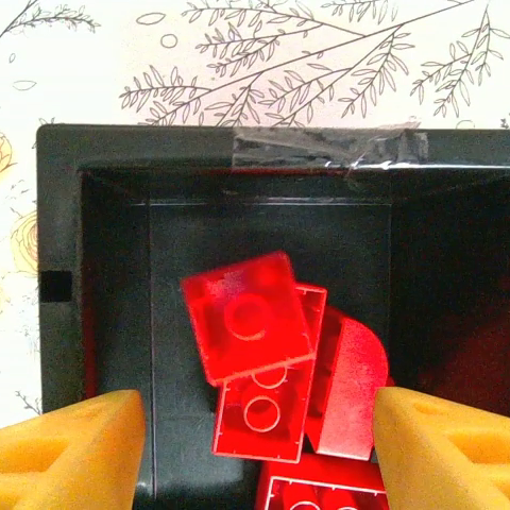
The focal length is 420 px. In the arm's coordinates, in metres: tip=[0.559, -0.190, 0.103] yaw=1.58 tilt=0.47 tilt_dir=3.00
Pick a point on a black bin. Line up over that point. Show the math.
Black bin: pixel (57, 235)
Where the gripper would land: (248, 363)
Offset right in the picture ≈ -0.044 m
Offset up in the picture ≈ 0.039 m
Picture right, in the arm's axes = (cos(yaw), sin(yaw)) = (cos(1.58), sin(1.58)) = (-0.009, 1.000)
Picture up, in the arm's axes = (-sin(yaw), cos(yaw)) = (-1.000, -0.009)
Move = offset right × picture right + offset up × picture up = -0.044 × (-0.009, 1.000) + 0.039 × (-1.000, -0.009) = (-0.039, -0.044) m
New position = tip + move = (0.559, -0.190) + (-0.039, -0.044) = (0.520, -0.234) m
Distance to move = √((-0.039)² + (-0.044)²) = 0.059 m
Lined up before the move (within 0.02 m)? 0.059 ≥ 0.02, so no
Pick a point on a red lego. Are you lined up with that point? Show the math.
Red lego: pixel (248, 320)
Where the gripper would land: (248, 363)
Offset right in the picture ≈ 0.000 m
Offset up in the picture ≈ 0.014 m
Picture right, in the arm's axes = (cos(yaw), sin(yaw)) = (cos(1.58), sin(1.58)) = (-0.009, 1.000)
Picture up, in the arm's axes = (-sin(yaw), cos(yaw)) = (-1.000, -0.009)
Move = offset right × picture right + offset up × picture up = 0.000 × (-0.009, 1.000) + 0.014 × (-1.000, -0.009) = (-0.014, 0.000) m
New position = tip + move = (0.559, -0.190) + (-0.014, 0.000) = (0.545, -0.190) m
Distance to move = √((-0.014)² + 0.000²) = 0.014 m
Lined up (within 0.02 m)? 0.014 < 0.02, so yes
